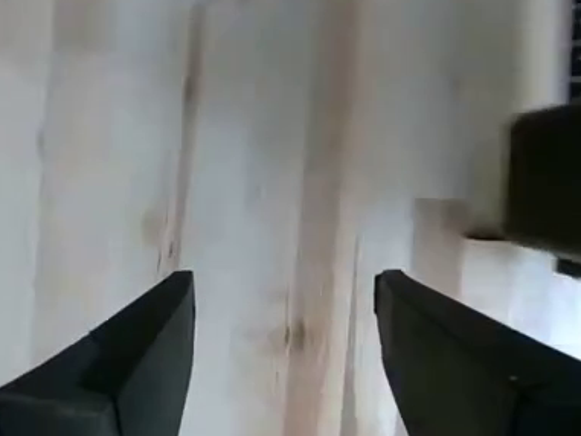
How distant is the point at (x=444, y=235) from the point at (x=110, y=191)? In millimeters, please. roughly 247mm
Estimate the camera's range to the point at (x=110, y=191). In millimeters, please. Close to 322mm.
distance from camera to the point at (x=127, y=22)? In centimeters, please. Roughly 31.9cm.
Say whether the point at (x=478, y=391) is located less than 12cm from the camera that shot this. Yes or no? Yes.
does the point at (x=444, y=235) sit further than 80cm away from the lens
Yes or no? No.
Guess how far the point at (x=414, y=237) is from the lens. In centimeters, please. Close to 38.0cm.
